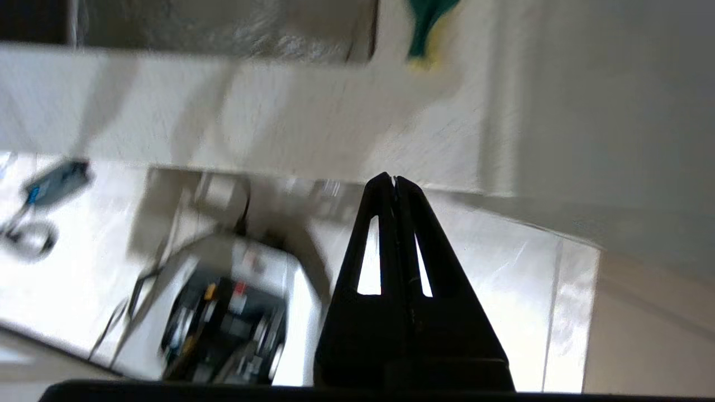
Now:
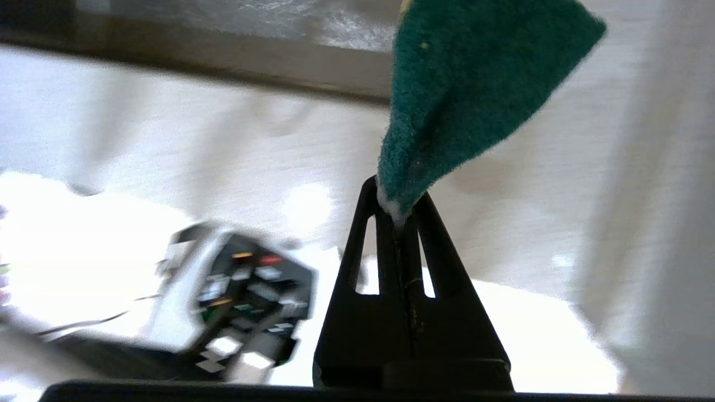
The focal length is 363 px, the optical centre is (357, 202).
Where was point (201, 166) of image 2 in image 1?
[172, 127]
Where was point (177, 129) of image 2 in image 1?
[152, 99]
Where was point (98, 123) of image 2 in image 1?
[82, 102]
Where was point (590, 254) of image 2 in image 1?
[478, 158]
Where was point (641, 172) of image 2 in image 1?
[500, 94]
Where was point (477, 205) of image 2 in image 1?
[392, 131]
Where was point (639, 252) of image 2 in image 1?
[509, 150]
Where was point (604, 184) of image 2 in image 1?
[478, 107]
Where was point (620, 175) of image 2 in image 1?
[488, 98]
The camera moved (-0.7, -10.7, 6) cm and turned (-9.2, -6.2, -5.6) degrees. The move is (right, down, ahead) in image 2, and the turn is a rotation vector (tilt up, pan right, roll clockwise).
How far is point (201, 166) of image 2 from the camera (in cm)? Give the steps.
In image 1: (172, 127)
Lens distortion: small
With the camera's turn undone = (172, 127) rotated by (9.2, 6.2, 5.6) degrees = (222, 53)
Disparity in y = 53 - 166 = -113 px
Pixels from centre = 53 - 202 = -149 px
Depth = (focal length * move down - pixels from centre * move ahead) / disparity = (363 * (-10.7) - (-149) * 6) / (-113) = (-3884.1 - (-894)) / (-113) = -2990.1 / (-113) = 26.5 cm
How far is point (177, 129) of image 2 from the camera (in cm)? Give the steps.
In image 1: (152, 99)
Lens distortion: small
With the camera's turn undone = (152, 99) rotated by (9.2, 6.2, 5.6) degrees = (204, 22)
Disparity in y = 22 - 129 = -107 px
Pixels from centre = 22 - 202 = -180 px
Depth = (focal length * move down - pixels from centre * move ahead) / disparity = (363 * (-10.7) - (-180) * 6) / (-107) = (-3884.1 - (-1080)) / (-107) = -2804.1 / (-107) = 26.2 cm
